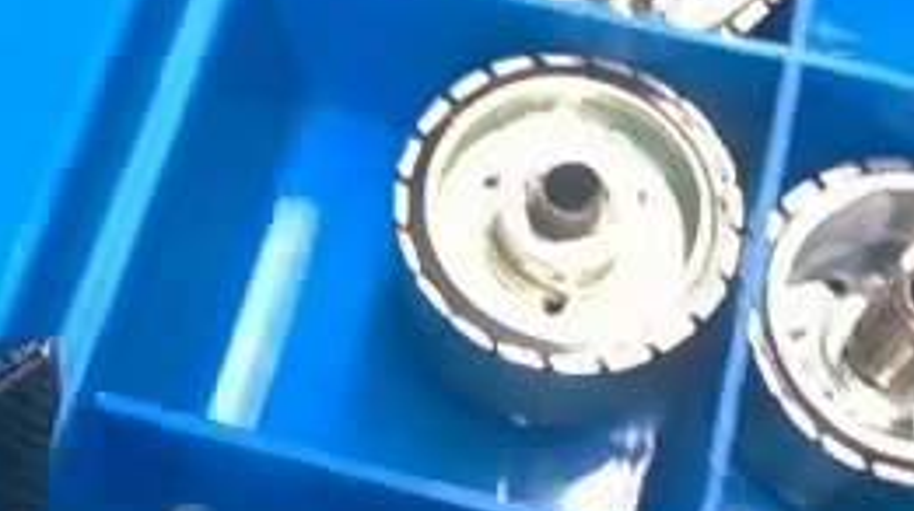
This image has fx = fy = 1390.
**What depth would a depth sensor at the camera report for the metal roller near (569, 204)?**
0.148 m

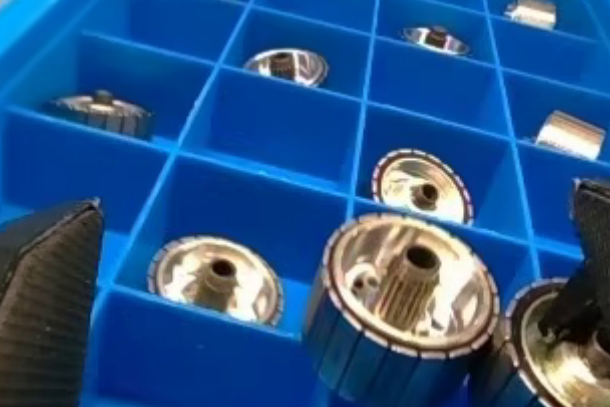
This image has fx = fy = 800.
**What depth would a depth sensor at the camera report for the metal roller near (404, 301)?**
0.147 m

